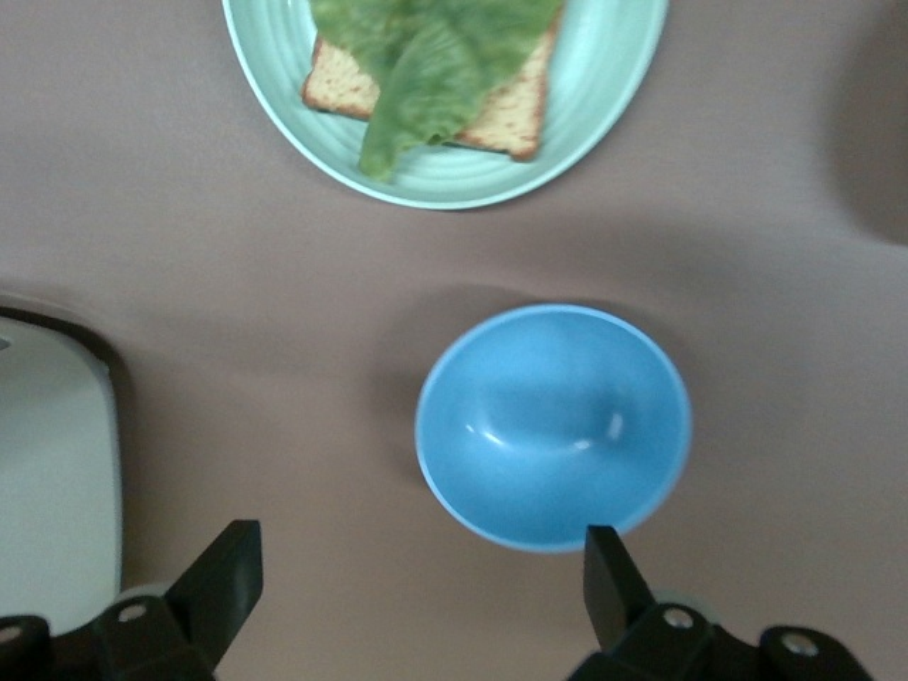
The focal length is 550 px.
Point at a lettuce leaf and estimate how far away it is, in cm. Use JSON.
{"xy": [436, 56], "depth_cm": 23.6}
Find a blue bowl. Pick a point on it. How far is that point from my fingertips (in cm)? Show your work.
Where the fingertips would meet: pixel (424, 554), depth ≈ 16.4 cm
Blue bowl: pixel (554, 412), depth ≈ 32.6 cm
Forward = object depth − fingertip depth = 32.6 − 16.4 = 16.2 cm
Right of the fingertips ≈ 6.7 cm
Down from the fingertips ≈ -2.3 cm
Total distance = √(forward² + right² + down²) = √(16.2² + 6.7² + (-2.3)²) = 17.7 cm
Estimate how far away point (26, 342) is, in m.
0.288
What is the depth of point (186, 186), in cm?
29.9
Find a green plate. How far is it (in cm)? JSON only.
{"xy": [610, 36], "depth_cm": 25.9}
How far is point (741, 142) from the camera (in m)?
0.280
